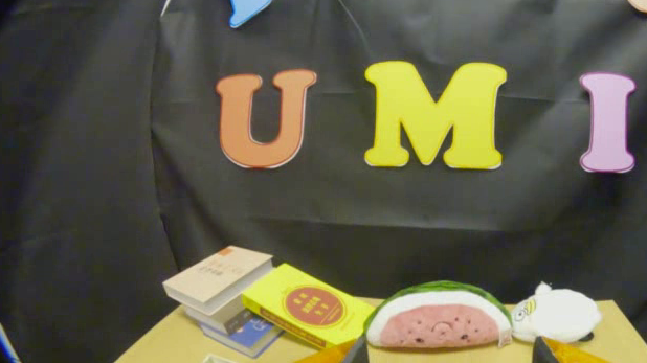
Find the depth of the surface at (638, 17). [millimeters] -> 543 mm from the camera.
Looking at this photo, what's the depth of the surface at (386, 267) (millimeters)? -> It's roughly 932 mm from the lens.
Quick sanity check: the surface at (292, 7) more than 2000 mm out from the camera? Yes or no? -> No.
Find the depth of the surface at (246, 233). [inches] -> Estimated at 42.9 in.
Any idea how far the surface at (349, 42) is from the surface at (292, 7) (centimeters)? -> Roughly 27.5 cm in a straight line.
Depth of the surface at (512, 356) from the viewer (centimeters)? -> Somewhere near 51.2 cm.
